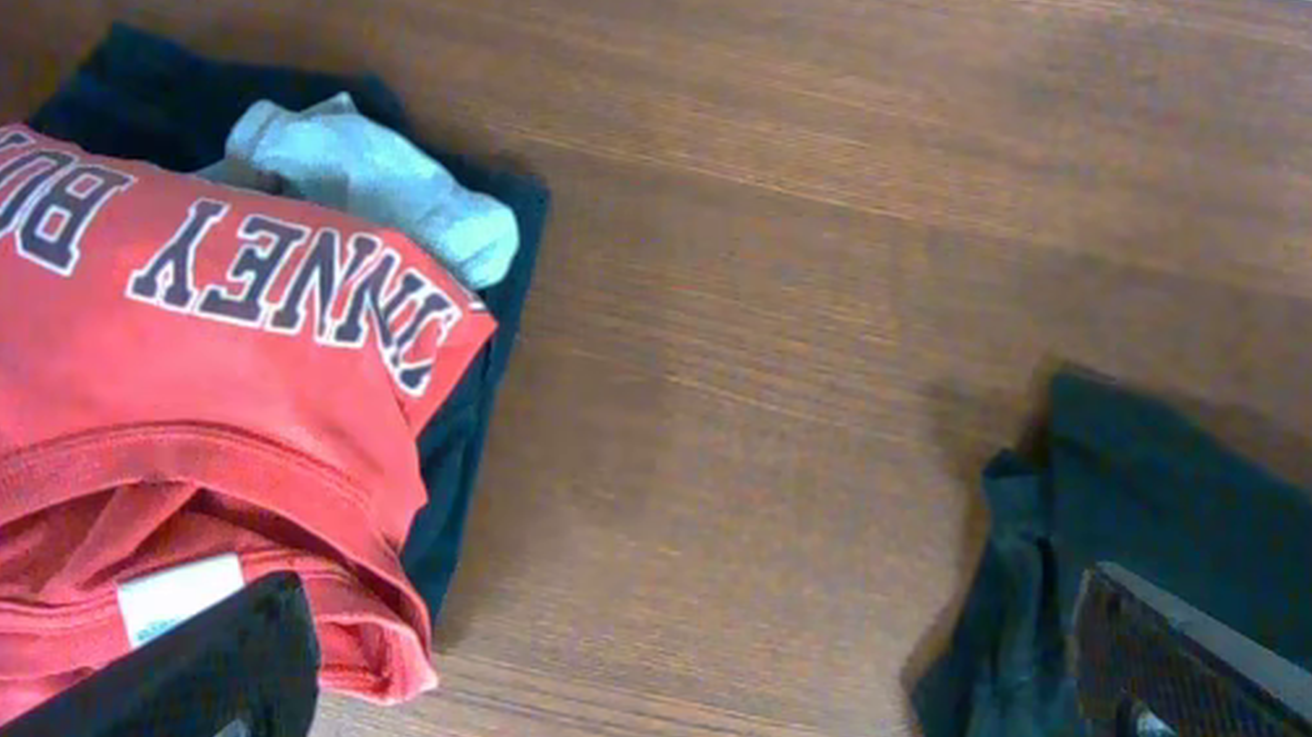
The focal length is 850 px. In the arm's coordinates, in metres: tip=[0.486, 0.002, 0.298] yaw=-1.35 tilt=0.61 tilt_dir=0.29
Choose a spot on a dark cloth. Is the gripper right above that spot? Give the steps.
Dark cloth: pixel (1130, 495)
Spot straight below the gripper: (727, 485)
Offset right in the picture ≈ 0.177 m
Offset up in the picture ≈ -0.003 m
Picture right, in the arm's axes = (cos(yaw), sin(yaw)) = (cos(-1.35), sin(-1.35)) = (0.219, -0.976)
Picture up, in the arm's axes = (-sin(yaw), cos(yaw)) = (0.976, 0.219)
Move = offset right × picture right + offset up × picture up = 0.177 × (0.219, -0.976) + (-0.003) × (0.976, 0.219) = (0.036, -0.173) m
Target = tip + move = (0.486, 0.002) + (0.036, -0.173) = (0.522, -0.171) m
Length of the move = √(0.036² + (-0.173)²) = 0.177 m
Lined up (within 0.02 m)? 0.177 ≥ 0.02, so no
